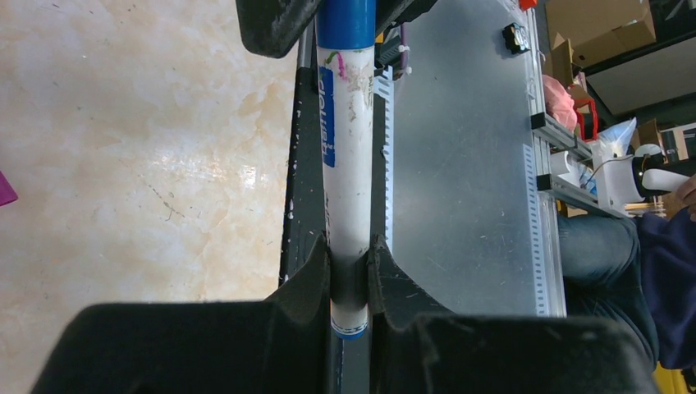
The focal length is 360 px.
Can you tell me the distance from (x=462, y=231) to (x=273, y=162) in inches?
11.17

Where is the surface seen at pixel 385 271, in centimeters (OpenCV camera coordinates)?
(0.9, 2.1, 10.1)

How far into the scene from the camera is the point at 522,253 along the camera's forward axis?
1.903 ft

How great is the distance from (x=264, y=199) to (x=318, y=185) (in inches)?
2.29

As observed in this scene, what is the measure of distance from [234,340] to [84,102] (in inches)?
10.62

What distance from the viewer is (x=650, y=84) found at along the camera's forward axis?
3.729 meters

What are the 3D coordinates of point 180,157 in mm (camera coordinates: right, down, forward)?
(-130, -30, 265)

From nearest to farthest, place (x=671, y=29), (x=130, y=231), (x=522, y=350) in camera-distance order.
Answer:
(x=522, y=350), (x=130, y=231), (x=671, y=29)

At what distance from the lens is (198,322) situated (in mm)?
34

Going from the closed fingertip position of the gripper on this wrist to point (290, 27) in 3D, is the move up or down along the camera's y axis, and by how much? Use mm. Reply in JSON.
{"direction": "up", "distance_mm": 58}

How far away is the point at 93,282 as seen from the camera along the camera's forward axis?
0.219 metres

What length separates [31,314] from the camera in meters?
0.199

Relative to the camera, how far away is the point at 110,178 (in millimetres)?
234

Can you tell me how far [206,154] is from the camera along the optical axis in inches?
10.97

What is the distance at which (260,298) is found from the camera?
288mm

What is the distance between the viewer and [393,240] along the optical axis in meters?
0.392

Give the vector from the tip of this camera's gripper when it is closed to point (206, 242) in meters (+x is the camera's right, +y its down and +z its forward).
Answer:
(-0.112, 0.015, 0.119)

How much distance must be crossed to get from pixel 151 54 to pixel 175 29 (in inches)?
1.25

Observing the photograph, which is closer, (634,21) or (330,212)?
(330,212)

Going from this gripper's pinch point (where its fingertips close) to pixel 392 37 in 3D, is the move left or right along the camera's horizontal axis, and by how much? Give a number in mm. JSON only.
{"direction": "right", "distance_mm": 50}

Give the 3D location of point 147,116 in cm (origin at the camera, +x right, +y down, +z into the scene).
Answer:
(-14.9, -5.9, 25.5)

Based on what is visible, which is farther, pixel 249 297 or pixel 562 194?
pixel 562 194

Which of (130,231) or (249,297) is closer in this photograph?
(130,231)

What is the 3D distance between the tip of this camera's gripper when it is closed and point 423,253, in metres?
0.288

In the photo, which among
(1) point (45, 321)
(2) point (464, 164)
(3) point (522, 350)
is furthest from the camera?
(2) point (464, 164)

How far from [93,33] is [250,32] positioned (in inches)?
9.13
